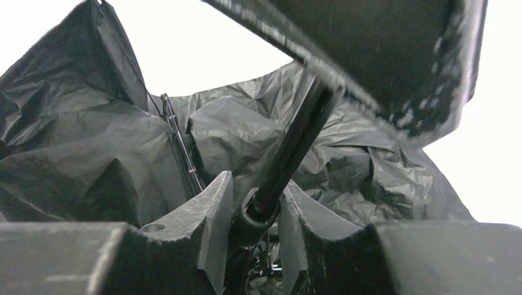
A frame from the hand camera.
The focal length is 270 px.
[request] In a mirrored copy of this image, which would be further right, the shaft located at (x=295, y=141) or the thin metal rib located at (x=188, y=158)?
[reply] the thin metal rib
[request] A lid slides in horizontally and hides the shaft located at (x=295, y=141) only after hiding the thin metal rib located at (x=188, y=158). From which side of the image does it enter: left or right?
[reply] left
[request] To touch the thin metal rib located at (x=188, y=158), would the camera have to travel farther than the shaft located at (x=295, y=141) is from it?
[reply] yes
